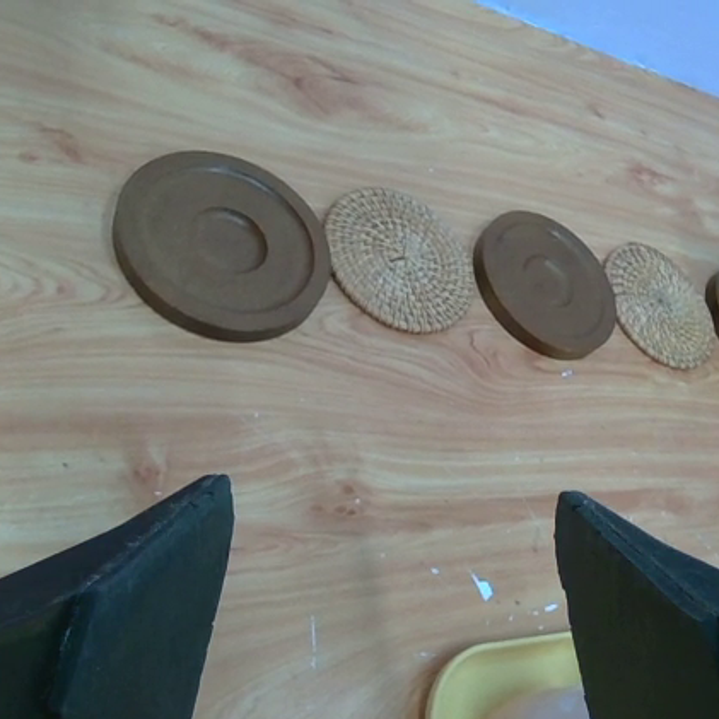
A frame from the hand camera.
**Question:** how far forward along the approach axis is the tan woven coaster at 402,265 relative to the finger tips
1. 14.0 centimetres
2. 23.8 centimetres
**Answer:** 2

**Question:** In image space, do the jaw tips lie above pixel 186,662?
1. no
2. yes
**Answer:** 2

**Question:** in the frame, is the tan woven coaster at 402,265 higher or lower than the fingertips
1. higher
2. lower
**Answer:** 1

